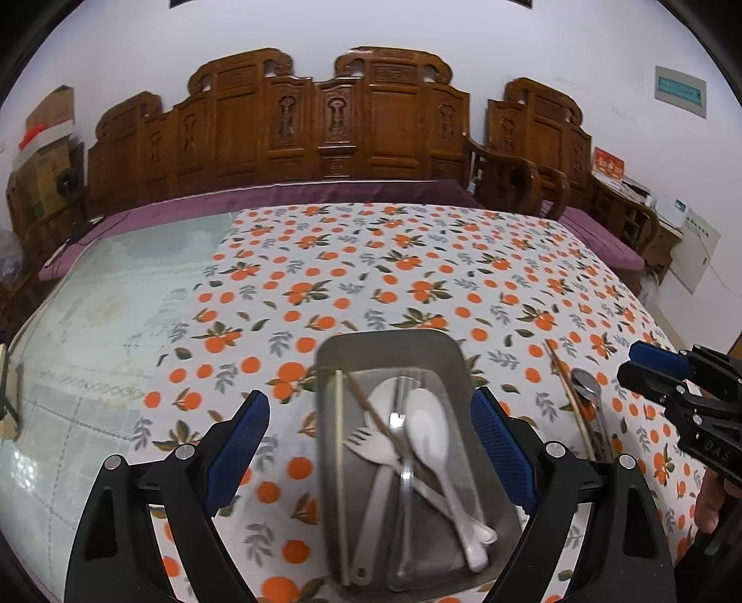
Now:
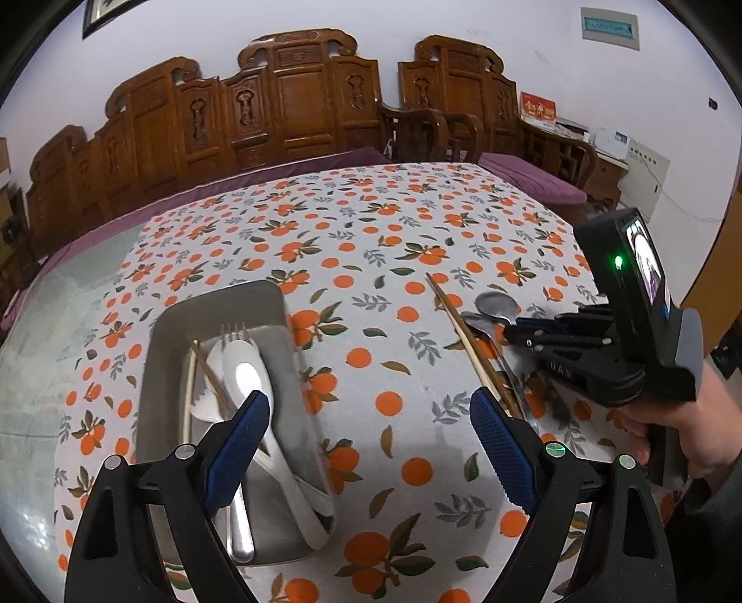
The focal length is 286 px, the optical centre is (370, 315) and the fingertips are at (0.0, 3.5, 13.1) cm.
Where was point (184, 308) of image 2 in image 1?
[348, 340]
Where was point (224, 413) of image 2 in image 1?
[404, 458]
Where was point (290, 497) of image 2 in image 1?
[463, 531]
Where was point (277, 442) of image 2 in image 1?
[451, 484]
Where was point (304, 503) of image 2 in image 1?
[474, 536]
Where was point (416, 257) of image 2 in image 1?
[532, 320]
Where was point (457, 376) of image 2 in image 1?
[568, 433]
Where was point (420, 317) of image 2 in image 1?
[542, 379]
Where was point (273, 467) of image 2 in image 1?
[447, 506]
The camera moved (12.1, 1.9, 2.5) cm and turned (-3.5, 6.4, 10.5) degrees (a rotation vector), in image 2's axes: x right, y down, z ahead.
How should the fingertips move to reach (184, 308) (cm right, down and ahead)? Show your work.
Same point in image 1: (348, 340)
Lens distortion: too large to triangulate
Estimated depth ~ 21.4 cm
Right of the camera ~ -16.5 cm
Down from the camera ~ -0.7 cm
Offset = (right, down, depth) - fingertips = (-16.5, -0.7, 21.4) - (0.0, 3.5, 13.1) = (-16.5, -4.2, 8.3) cm
Between the fingers? no
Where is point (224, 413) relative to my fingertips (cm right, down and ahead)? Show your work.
Same point in image 1: (404, 458)
Lens distortion: too large to triangulate
Estimated depth ~ 17.4 cm
Right of the camera ~ -10.3 cm
Down from the camera ~ 6.9 cm
Offset = (right, down, depth) - fingertips = (-10.3, 6.9, 17.4) - (0.0, 3.5, 13.1) = (-10.3, 3.4, 4.3) cm
Between the fingers? no
